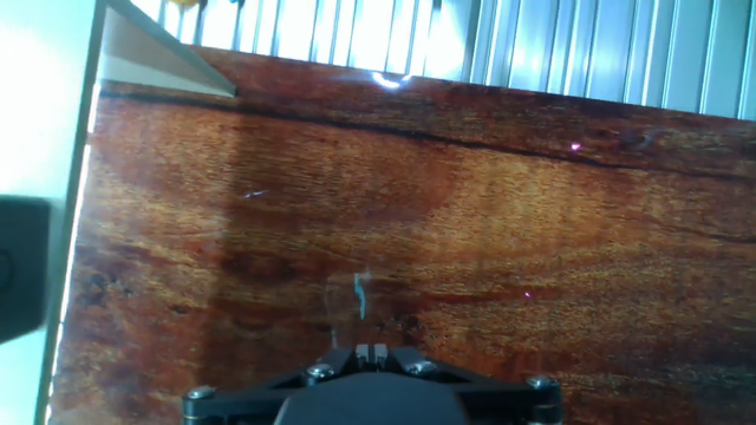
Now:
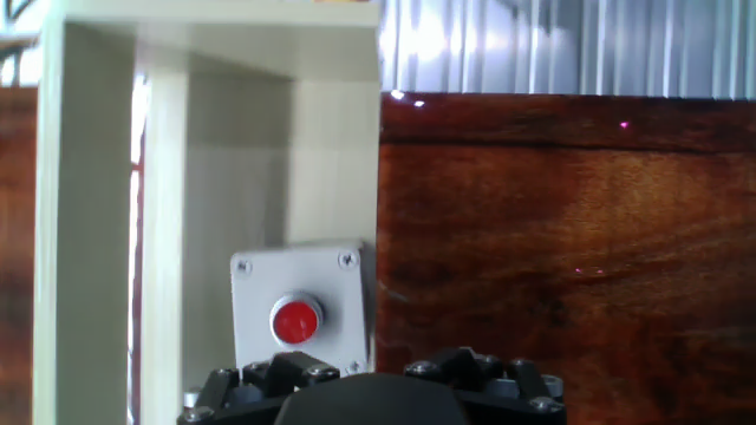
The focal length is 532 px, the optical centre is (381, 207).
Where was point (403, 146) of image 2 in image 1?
[255, 118]
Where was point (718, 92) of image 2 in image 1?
[628, 98]
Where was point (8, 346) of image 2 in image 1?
out of view
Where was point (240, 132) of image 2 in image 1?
out of view
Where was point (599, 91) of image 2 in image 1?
[487, 81]
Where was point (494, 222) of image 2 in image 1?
[351, 218]
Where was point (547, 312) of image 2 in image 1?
[399, 329]
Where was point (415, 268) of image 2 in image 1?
[253, 261]
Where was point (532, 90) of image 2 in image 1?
[408, 70]
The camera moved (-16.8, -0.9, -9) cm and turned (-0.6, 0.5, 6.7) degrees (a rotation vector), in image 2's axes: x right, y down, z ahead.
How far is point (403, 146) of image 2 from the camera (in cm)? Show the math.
In image 1: (255, 118)
Lens distortion: small
With the camera's turn undone = (255, 118) rotated by (0.6, -0.5, -6.7) degrees = (240, 128)
Disparity in x = 240 - 403 = -163 px
Pixels from centre = 240 - 381 = -141 px
Depth = (focal length * move right - pixels from centre * move ahead) / disparity = (532 * (-16.8) - (-141) * (-9)) / (-163) = (-8937.6 - 1269) / (-163) = -10206.6 / (-163) = 62.6 cm
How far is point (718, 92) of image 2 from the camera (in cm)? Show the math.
In image 1: (628, 98)
Lens distortion: small
With the camera's turn undone = (628, 98) rotated by (0.6, -0.5, -6.7) degrees = (608, 65)
Disparity in x = 608 - 718 = -110 px
Pixels from centre = 608 - 381 = 227 px
Depth = (focal length * move right - pixels from centre * move ahead) / disparity = (532 * (-16.8) - 227 * (-9)) / (-110) = (-8937.6 - (-2043)) / (-110) = -6894.6 / (-110) = 62.7 cm
